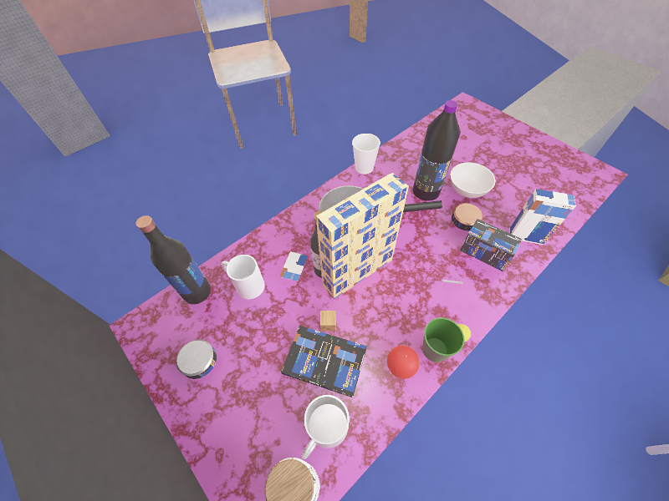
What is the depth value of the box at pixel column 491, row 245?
I'd estimate 90.6 cm.

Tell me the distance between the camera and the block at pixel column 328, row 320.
Its depth is about 84.2 cm.

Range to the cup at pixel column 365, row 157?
Approximately 110.0 cm.

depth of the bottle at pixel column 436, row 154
Roughly 94.7 cm from the viewpoint.

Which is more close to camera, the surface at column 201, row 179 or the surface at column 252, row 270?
The nearer one is the surface at column 252, row 270.

